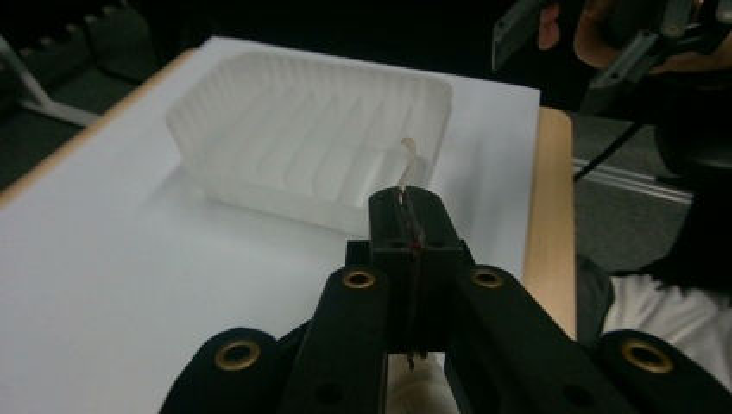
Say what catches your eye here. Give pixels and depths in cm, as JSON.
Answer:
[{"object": "tray", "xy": [302, 137], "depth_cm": 34.0}]

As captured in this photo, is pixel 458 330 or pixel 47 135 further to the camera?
pixel 47 135

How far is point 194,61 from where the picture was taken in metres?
0.544

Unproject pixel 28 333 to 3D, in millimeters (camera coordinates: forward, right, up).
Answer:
(288, -260, -99)

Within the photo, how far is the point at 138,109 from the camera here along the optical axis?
0.472m

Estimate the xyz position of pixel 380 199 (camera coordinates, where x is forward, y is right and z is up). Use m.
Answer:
(0.108, 0.005, 0.002)

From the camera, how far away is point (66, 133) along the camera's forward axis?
1.383 m

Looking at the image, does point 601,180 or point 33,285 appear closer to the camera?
point 33,285

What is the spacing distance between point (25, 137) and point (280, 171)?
1.622m

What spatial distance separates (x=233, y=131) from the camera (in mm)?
346

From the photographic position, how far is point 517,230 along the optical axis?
343 millimetres

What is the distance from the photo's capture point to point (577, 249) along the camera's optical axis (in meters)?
1.022

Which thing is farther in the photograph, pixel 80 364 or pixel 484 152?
pixel 484 152

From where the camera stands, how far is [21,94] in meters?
1.488

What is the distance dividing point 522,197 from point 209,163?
0.295m

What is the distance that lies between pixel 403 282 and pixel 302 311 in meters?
0.234

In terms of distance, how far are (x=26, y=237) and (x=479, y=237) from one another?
420 millimetres

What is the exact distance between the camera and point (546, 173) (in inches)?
16.16
